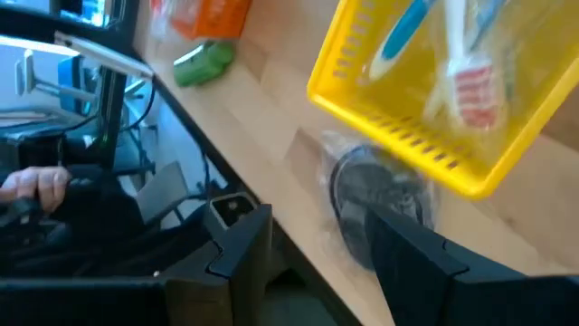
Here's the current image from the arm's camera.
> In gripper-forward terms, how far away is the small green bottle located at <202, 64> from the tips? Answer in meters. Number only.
0.249
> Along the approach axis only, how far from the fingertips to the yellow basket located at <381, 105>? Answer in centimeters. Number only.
9.7
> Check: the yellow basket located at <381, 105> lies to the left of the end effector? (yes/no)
No
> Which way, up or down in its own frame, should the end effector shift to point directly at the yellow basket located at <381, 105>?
up
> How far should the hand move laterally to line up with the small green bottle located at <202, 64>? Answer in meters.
0.115 left
